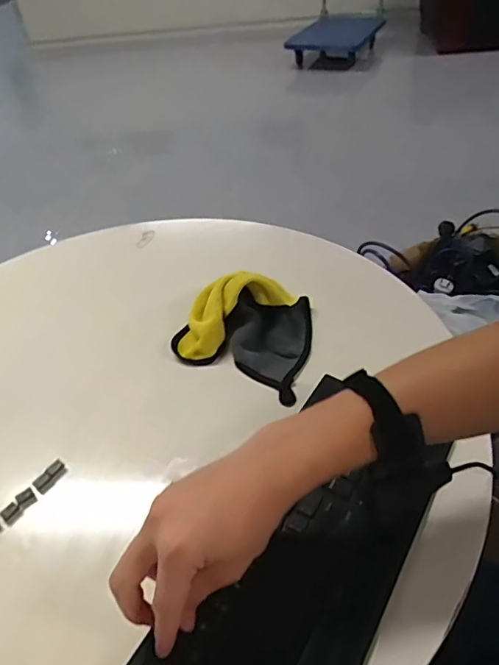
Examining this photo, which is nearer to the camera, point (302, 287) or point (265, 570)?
point (265, 570)

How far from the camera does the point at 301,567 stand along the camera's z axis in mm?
417

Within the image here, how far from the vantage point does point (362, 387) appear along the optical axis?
0.399 m

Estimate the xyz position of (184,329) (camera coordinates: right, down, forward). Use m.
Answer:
(-0.083, -0.004, 0.651)

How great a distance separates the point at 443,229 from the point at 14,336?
39.27 inches

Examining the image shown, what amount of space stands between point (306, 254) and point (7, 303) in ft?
1.361

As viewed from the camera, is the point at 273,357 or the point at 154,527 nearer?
the point at 154,527

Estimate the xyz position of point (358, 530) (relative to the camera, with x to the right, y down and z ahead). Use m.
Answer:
(0.092, 0.168, 0.437)

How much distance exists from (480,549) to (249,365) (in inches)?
11.70

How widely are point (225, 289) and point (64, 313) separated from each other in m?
0.196

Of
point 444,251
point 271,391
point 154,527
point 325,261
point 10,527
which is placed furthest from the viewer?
point 444,251

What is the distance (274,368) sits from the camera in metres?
0.603

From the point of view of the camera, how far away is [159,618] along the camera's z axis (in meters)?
0.361

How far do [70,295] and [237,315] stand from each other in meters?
0.204

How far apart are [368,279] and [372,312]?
56 millimetres

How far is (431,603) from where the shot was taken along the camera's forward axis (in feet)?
1.336

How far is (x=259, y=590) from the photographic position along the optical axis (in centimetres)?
40.8

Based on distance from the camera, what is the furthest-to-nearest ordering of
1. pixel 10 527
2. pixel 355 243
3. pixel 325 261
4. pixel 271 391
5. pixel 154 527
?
1. pixel 355 243
2. pixel 325 261
3. pixel 271 391
4. pixel 10 527
5. pixel 154 527

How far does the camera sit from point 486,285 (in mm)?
1187

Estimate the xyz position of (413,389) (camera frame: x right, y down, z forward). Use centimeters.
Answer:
(12.3, 4.3, 38.4)

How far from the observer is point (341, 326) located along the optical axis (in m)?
0.825

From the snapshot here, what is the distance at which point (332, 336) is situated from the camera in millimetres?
844
